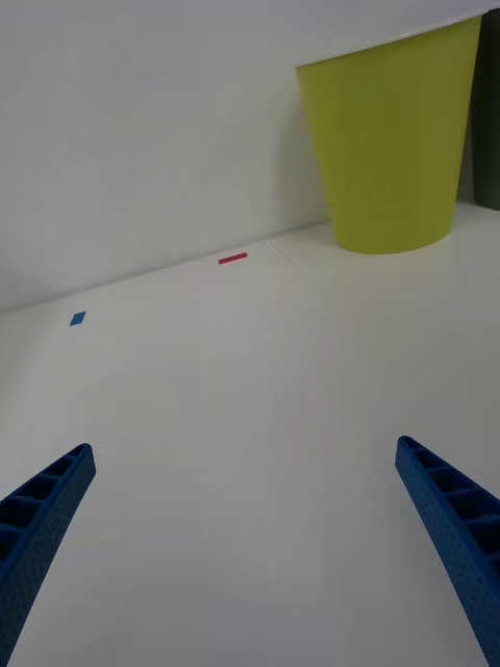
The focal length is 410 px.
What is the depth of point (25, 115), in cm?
53.0
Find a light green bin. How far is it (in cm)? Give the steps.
Position in the image: (390, 147)
Edges: (387, 43), (435, 241)
Size in the image = sqrt((435 - 387)^2 + (241 - 43)^2) = 204 px
True size: about 23.1 cm
Distance = focal length * true size / size in the image = 410 * 23.1 / 204 = 46.4 cm
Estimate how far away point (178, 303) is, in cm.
54.8
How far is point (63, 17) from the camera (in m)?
0.488
